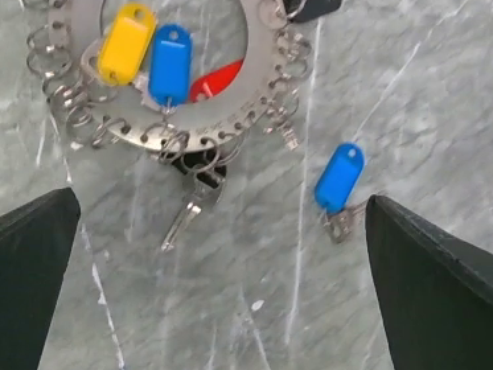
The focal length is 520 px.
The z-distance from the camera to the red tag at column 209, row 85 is 30.5 cm.
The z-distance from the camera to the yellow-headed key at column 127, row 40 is 27.7 cm.
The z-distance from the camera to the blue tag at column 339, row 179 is 33.3 cm.
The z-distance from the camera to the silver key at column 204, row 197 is 30.2 cm.
